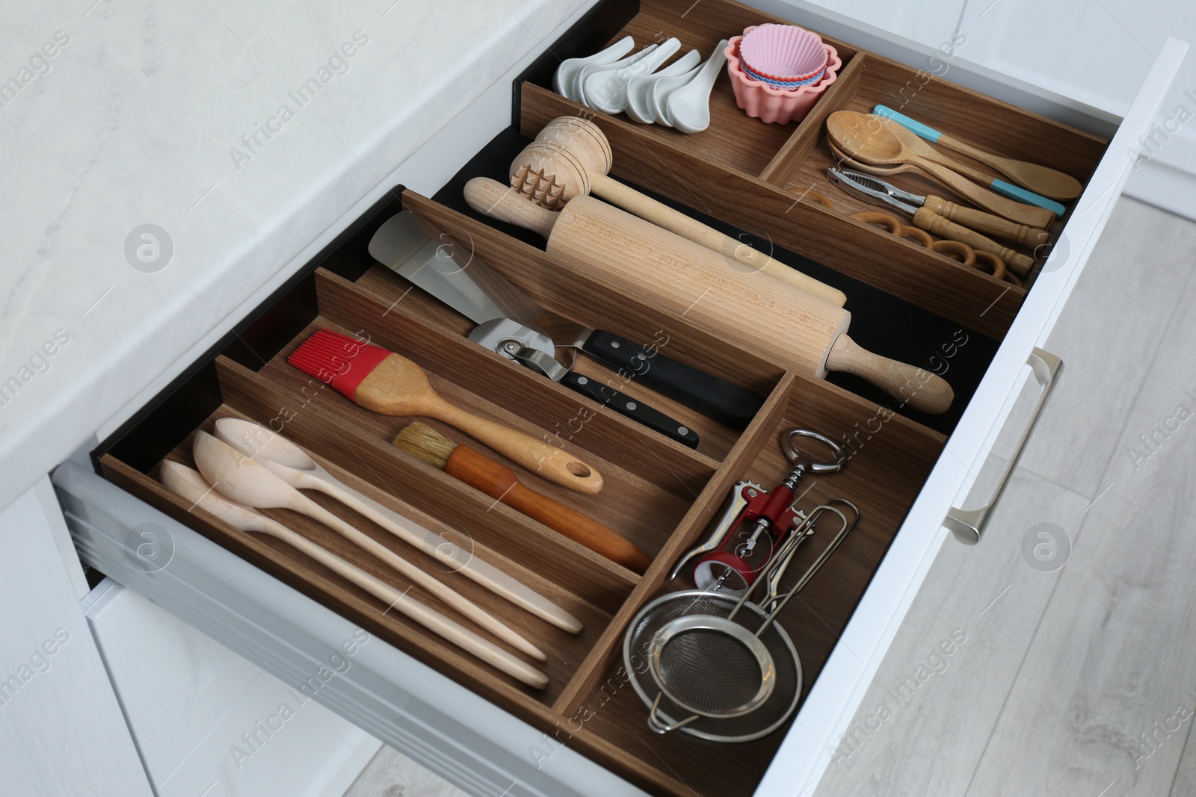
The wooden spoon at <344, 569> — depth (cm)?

The wooden spoon at <344, 569> sits about 98.2cm away.

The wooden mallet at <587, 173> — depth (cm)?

The wooden mallet at <587, 173> sits about 119.9cm away.

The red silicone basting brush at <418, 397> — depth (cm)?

The red silicone basting brush at <418, 397> sits about 107.7cm away.

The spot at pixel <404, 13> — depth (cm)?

The spot at pixel <404, 13> sits about 111.5cm away.

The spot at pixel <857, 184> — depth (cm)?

The spot at pixel <857, 184> sits about 126.8cm away.

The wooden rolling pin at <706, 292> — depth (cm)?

The wooden rolling pin at <706, 292> sits about 111.4cm away.

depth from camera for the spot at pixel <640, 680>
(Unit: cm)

97.8cm or so.

